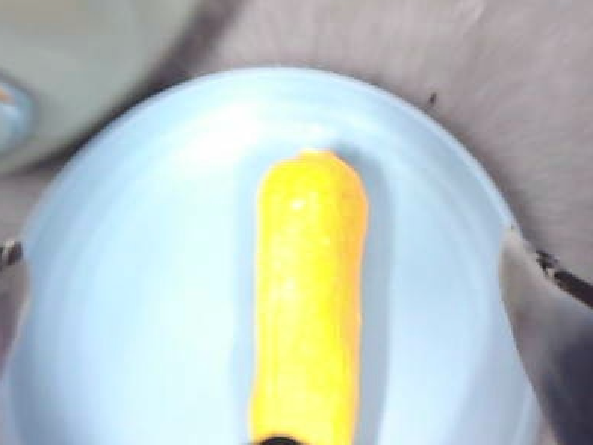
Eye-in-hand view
The gripper-frame move from the fingertips to the plate near (124, 389) is 56 mm to the left, 119 mm down and 97 mm forward.
